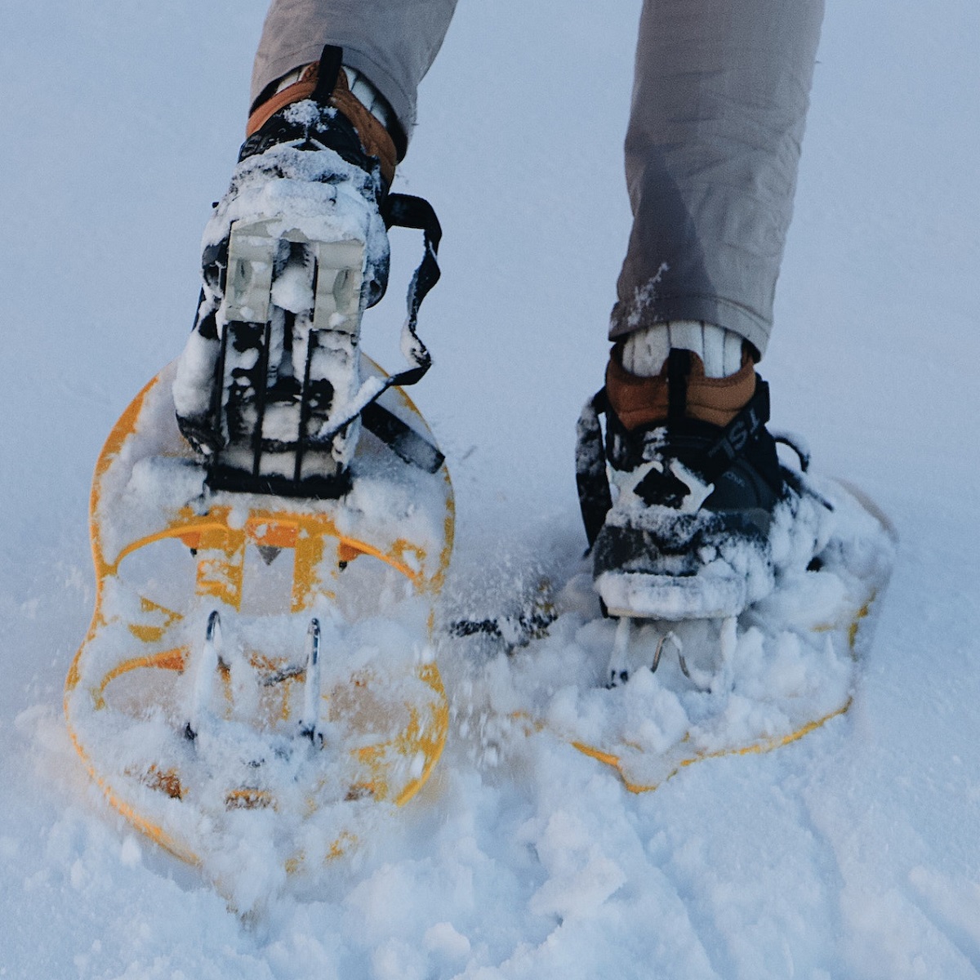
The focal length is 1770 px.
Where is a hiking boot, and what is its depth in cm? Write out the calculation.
Location: (291, 290)
Edge pixels: (251, 490), (330, 47)
Size in the image = √((330 − 251)² + (490 − 47)²) = 450 px
Actual size ≈ 25.3 cm
Depth = focal length × actual size ÷ size in the image = 1770 × 25.3 ÷ 450 = 99.5 cm
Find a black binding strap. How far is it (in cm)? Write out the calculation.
Location: (416, 294)
Edge pixels: (330, 437), (426, 202)
Size in the image = √((426 − 330)² + (437 − 202)²) = 254 px
Actual size ≈ 15.4 cm
Depth = focal length × actual size ÷ size in the image = 1770 × 15.4 ÷ 254 = 107.3 cm
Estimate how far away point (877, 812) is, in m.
0.934
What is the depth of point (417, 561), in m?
1.065
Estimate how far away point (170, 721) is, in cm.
95.3
